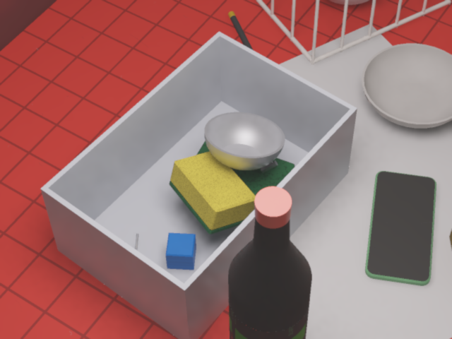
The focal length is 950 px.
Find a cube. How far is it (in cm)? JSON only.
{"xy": [181, 251], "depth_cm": 105.9}
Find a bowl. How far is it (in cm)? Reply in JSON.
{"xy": [244, 140], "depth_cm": 112.2}
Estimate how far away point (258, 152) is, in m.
1.110
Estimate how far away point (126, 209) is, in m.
1.133
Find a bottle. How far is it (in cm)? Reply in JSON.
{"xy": [270, 276], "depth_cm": 82.0}
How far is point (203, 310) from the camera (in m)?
0.999
